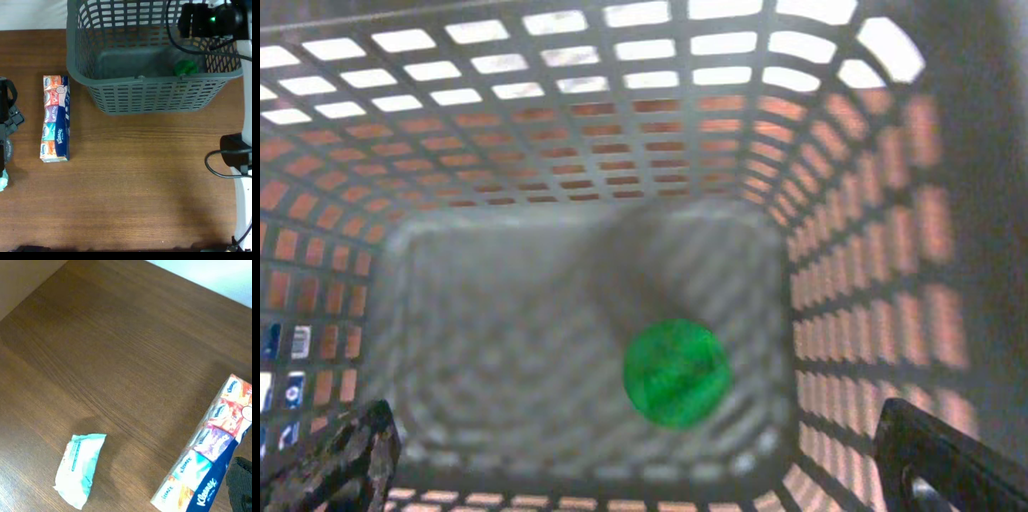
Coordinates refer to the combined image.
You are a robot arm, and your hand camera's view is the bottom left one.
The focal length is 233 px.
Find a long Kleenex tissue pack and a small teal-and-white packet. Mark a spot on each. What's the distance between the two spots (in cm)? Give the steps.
Long Kleenex tissue pack: at (211, 450), depth ≈ 36.7 cm
Small teal-and-white packet: at (80, 468), depth ≈ 38.8 cm
Offset in the image plane ≈ 21.4 cm
Depth offset = 38.8 − 36.7 = 2.1 cm
Distance = √(offset in the image plane² + depth offset²) = √(21.4² + 2.1²) = 21.5 cm
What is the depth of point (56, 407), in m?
0.48
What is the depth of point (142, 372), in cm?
50.1
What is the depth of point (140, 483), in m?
0.41
